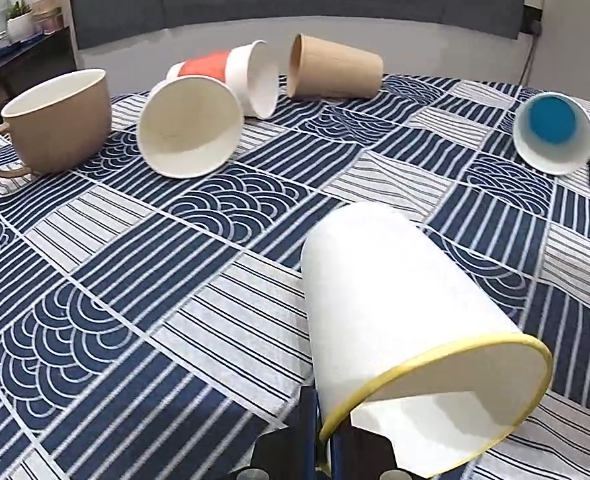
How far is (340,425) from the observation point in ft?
0.299

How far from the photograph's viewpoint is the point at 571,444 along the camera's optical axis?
12.8cm

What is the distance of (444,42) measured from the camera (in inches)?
37.16

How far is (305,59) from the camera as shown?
361 mm

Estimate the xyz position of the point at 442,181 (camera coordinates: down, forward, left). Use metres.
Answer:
(-0.045, 0.285, -0.107)

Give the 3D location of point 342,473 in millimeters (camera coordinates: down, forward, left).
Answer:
(48, 75, -10)

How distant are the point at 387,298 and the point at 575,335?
5.58 inches

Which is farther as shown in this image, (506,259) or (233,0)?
(233,0)

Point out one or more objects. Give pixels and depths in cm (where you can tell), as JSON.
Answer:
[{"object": "plain white paper cup", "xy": [189, 133], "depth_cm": 29.0}, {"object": "yellow-rimmed white cup", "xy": [401, 318], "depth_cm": 9.9}, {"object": "orange-banded cup", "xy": [232, 77]}, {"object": "brown paper cup", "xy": [335, 73], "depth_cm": 37.7}, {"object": "beige mug", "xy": [63, 130], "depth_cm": 27.9}]

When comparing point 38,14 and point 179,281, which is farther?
point 38,14

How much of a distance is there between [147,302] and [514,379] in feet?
0.554

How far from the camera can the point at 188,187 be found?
27.8cm

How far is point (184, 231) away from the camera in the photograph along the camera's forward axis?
23.9cm

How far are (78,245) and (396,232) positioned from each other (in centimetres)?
19.5

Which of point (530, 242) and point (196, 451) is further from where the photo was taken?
point (530, 242)

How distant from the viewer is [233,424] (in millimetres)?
145

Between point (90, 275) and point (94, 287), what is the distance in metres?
0.012

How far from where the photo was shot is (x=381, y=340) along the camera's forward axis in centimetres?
9.6
